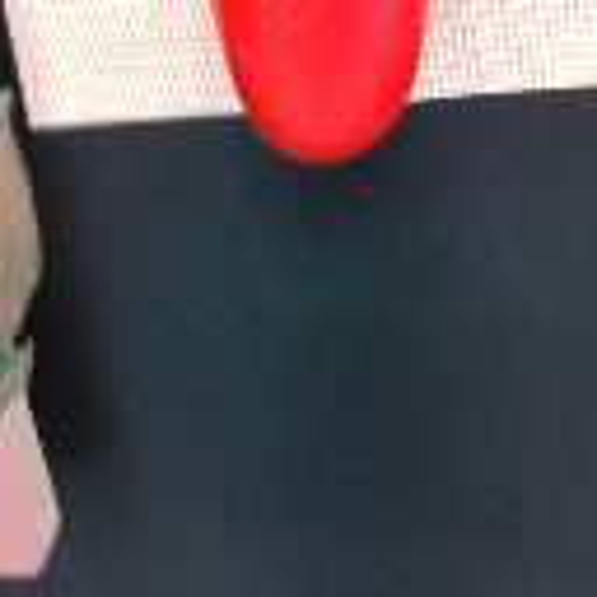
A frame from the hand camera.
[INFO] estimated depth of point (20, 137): 0.142 meters
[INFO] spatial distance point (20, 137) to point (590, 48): 0.141 meters
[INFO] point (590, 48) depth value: 0.140 meters
